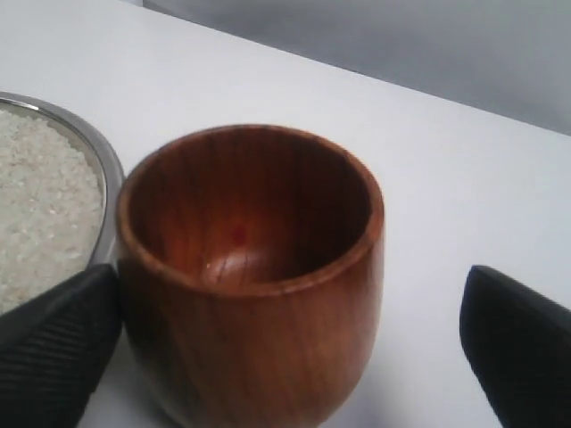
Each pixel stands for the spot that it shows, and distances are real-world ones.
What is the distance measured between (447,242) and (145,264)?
162 mm

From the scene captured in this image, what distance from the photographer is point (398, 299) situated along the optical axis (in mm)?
186

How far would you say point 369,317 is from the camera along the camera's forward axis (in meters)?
0.113

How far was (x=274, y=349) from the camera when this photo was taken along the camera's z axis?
93 mm

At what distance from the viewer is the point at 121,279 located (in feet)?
0.338

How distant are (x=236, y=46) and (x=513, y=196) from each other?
0.840 feet

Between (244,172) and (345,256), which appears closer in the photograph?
(345,256)

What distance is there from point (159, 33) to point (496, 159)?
0.303 meters

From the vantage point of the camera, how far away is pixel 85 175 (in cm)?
19.0

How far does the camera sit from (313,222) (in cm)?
14.5

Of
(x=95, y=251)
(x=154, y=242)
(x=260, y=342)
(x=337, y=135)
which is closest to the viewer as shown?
(x=260, y=342)

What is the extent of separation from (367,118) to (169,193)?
20.3 centimetres

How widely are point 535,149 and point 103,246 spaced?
260 mm

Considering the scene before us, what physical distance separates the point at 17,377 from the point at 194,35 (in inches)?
14.85

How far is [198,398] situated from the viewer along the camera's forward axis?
0.103 m

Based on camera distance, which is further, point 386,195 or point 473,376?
point 386,195

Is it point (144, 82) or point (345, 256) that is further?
point (144, 82)

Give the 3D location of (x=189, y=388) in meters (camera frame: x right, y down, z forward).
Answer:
(-0.022, 0.044, 0.102)

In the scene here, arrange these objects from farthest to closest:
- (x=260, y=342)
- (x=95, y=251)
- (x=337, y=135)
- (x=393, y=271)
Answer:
(x=337, y=135) > (x=393, y=271) > (x=95, y=251) > (x=260, y=342)

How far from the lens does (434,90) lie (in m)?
0.363

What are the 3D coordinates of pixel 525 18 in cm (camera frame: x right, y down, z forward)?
(16.0, -11.9, 29.6)

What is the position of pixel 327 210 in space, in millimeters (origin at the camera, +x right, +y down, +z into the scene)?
(14, 4, 139)

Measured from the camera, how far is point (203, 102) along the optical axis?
308mm
